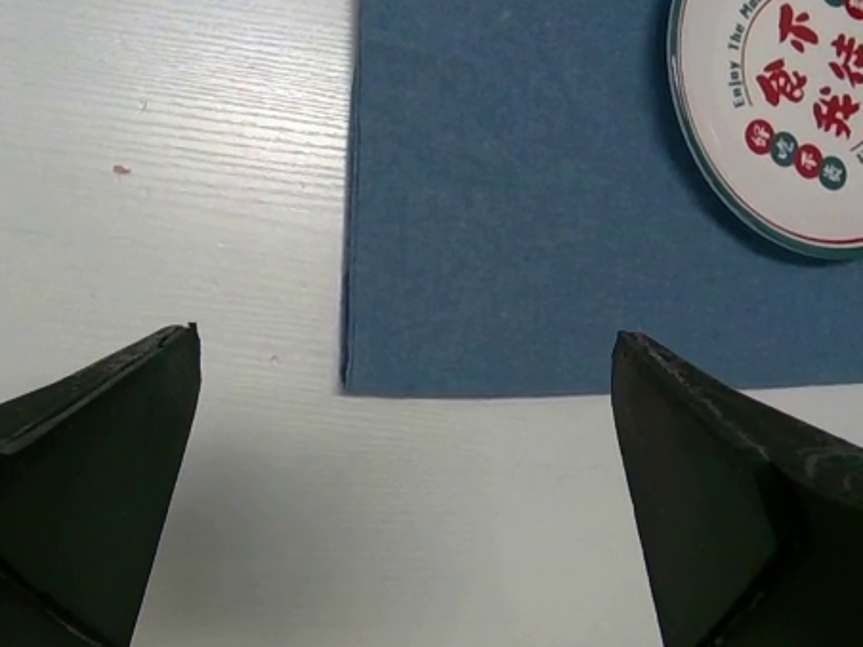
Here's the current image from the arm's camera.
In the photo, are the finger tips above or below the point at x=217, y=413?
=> above
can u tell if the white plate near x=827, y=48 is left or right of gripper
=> right
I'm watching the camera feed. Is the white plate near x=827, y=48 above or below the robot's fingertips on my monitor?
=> above
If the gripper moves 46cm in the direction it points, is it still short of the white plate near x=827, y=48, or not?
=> no
